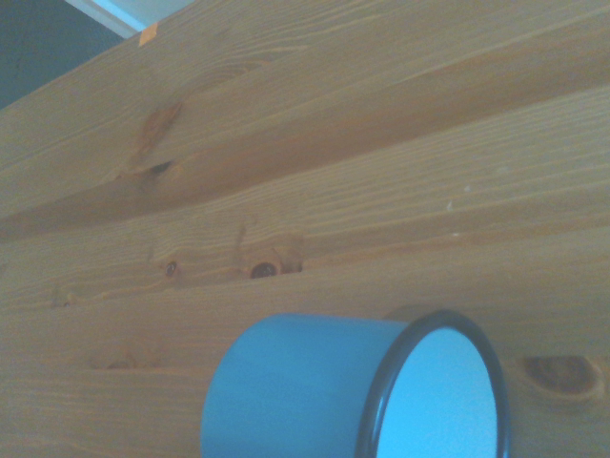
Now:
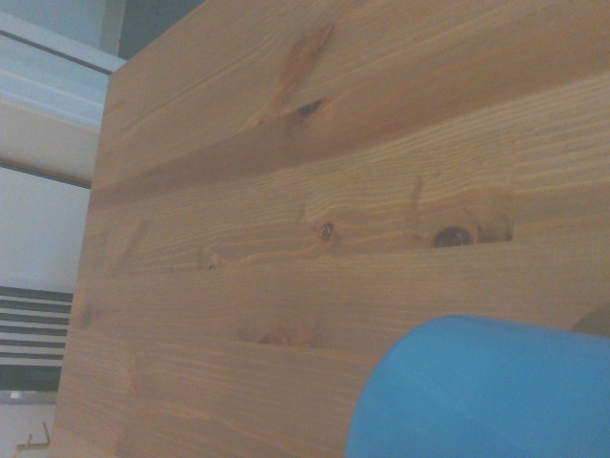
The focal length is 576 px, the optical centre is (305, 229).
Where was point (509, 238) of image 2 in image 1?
[300, 269]
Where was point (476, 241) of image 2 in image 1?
[279, 273]
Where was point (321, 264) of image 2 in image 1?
[165, 296]
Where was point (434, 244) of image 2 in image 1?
[251, 276]
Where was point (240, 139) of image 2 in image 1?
[99, 192]
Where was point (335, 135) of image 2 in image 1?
[181, 191]
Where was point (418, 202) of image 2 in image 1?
[241, 244]
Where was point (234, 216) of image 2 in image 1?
[90, 258]
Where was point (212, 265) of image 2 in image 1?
[67, 303]
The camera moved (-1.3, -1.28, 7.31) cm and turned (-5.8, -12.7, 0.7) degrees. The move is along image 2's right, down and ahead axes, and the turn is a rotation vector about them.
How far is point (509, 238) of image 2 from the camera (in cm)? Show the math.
Same point in image 1: (300, 269)
Lens distortion: small
With the camera's turn undone = (300, 269) rotated by (5.8, 12.7, -0.7) degrees = (430, 210)
Shift in x = 430 - 509 = -79 px
Pixels from centre = 430 - 305 = 125 px
Depth = (focal length · move right - pixels from centre · move ahead) / shift = (576 · (-1.3) - 125 · 7.31) / (-79) = (-748.8 - 913.75) / (-79) = -1662.55 / (-79) = 21.0 cm
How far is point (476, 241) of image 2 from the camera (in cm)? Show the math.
Same point in image 1: (279, 273)
Lens distortion: small
With the camera's turn undone = (279, 273) rotated by (5.8, 12.7, -0.7) degrees = (408, 214)
Shift in x = 408 - 476 = -68 px
Pixels from centre = 408 - 305 = 103 px
Depth = (focal length · move right - pixels from centre · move ahead) / shift = (576 · (-1.3) - 103 · 7.31) / (-68) = (-748.8 - 752.93) / (-68) = -1501.73 / (-68) = 22.1 cm
